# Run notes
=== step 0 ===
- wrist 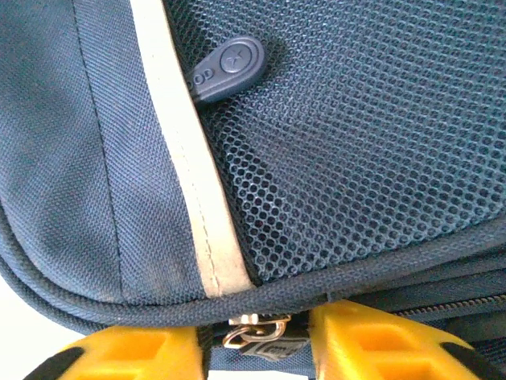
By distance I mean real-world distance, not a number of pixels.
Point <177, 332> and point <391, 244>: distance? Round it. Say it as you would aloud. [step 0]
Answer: five centimetres
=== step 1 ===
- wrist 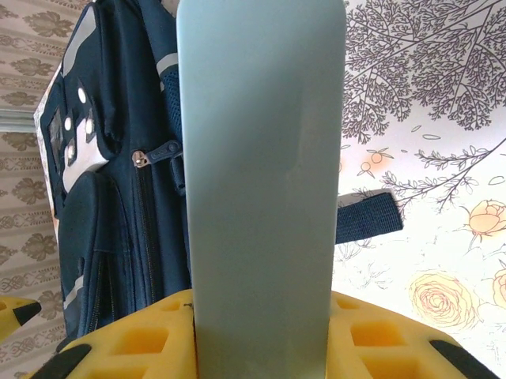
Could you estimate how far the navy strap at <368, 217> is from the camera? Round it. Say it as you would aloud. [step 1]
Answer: twenty centimetres
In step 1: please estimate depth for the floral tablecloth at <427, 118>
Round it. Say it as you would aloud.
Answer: seventeen centimetres
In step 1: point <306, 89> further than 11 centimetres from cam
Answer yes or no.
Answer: no
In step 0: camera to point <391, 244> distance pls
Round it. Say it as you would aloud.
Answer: six centimetres
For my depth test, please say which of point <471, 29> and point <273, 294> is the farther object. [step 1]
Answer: point <471, 29>
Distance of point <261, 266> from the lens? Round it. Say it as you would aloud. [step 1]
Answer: seven centimetres
